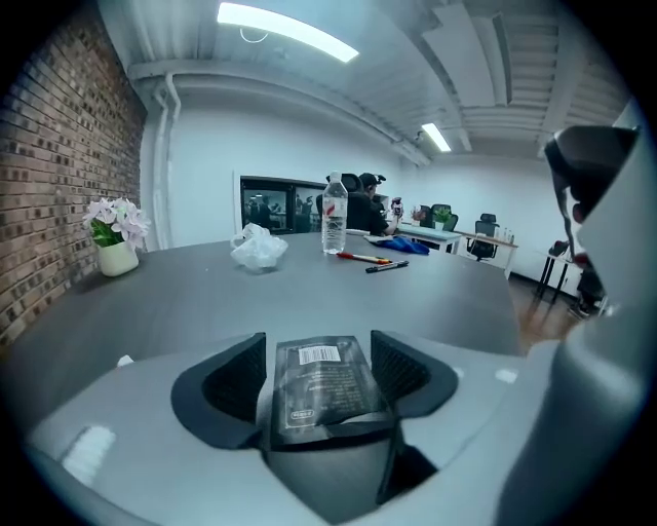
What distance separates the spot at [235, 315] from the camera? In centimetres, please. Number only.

16.7

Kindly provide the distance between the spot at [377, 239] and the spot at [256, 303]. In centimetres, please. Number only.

52.0

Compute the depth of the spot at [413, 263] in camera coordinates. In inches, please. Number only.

14.7

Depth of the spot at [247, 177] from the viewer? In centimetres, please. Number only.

189.9

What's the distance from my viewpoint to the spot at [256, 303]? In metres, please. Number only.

0.195

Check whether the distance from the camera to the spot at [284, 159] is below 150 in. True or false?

true

